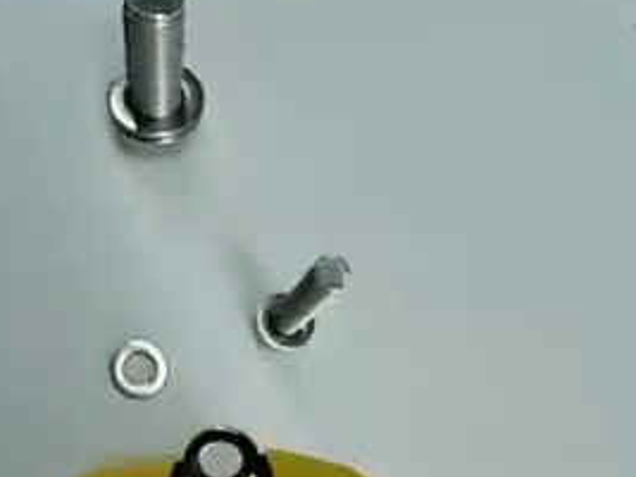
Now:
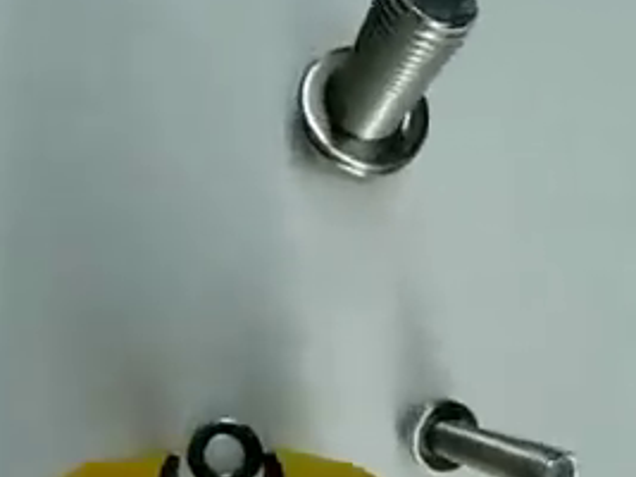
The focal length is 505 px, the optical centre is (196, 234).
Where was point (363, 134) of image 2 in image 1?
[158, 114]
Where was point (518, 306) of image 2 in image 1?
[329, 207]
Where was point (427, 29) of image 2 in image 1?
[156, 22]
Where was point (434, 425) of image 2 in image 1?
[272, 311]
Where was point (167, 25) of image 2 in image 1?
[12, 92]
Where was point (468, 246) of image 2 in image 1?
[270, 177]
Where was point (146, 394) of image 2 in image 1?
[54, 347]
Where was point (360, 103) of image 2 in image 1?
[148, 92]
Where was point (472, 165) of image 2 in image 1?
[259, 121]
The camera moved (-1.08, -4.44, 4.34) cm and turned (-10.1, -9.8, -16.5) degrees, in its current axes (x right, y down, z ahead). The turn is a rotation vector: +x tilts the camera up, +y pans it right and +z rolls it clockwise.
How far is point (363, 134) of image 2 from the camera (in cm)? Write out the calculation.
Same point in image 1: (158, 114)
Lens distortion: too large to triangulate
Estimated depth ≈ 12.1 cm
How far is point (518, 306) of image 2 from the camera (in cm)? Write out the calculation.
Same point in image 1: (329, 207)
Lens distortion: too large to triangulate
Estimated depth ≈ 13.0 cm
